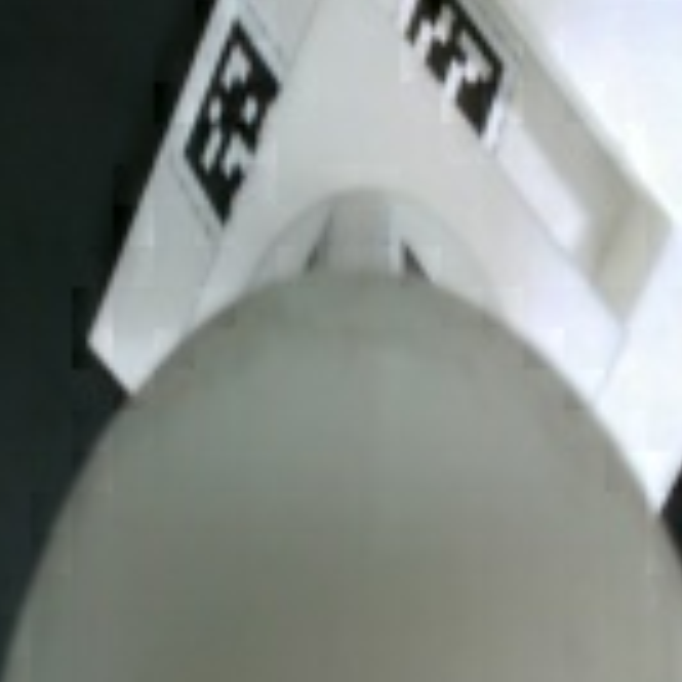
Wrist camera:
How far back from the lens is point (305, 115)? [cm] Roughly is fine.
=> Its depth is about 12 centimetres.
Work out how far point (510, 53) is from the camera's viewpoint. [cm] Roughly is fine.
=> Roughly 17 centimetres from the viewpoint.
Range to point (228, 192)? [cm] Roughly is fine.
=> 17 centimetres, roughly.
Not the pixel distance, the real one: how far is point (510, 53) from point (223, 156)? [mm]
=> approx 61 millimetres
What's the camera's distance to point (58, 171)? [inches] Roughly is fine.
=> Maybe 7 inches.
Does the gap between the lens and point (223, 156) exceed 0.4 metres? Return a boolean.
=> false
